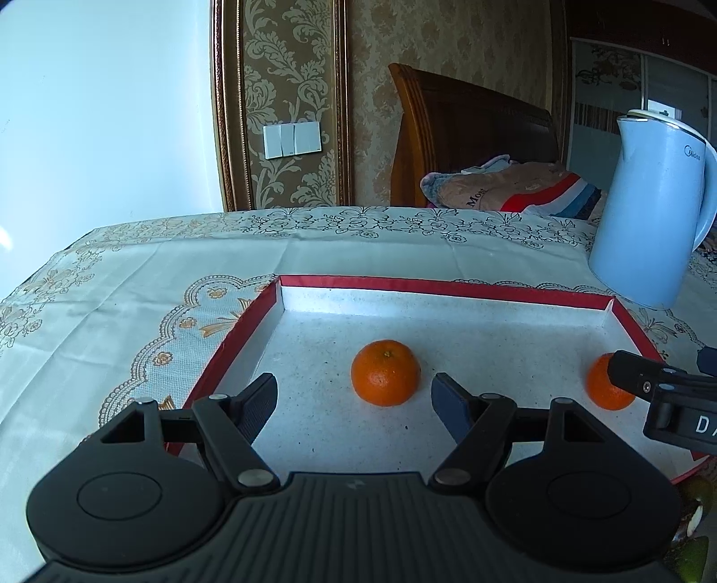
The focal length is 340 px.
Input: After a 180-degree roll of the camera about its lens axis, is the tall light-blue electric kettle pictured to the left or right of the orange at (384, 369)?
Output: left
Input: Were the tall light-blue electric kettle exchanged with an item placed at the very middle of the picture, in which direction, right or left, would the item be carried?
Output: right
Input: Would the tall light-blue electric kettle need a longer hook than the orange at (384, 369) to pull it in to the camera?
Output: yes
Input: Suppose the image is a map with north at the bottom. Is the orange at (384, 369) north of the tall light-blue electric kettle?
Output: yes
